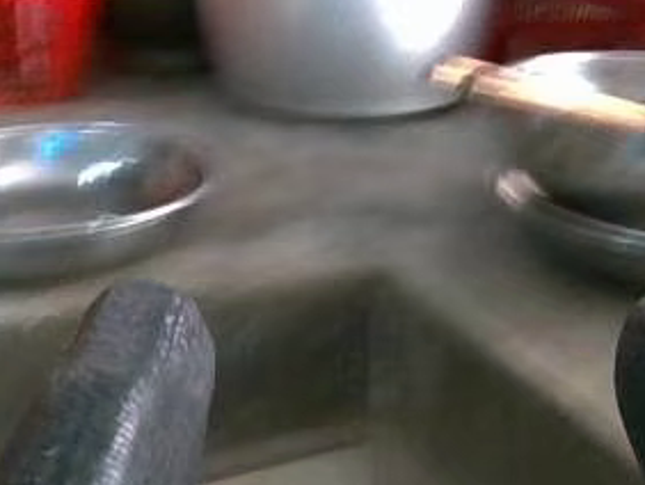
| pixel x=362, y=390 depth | 397 mm. |
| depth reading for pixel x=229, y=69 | 634 mm. |
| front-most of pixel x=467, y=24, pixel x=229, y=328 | Pixel x=229, y=328. |
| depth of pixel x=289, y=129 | 603 mm. |
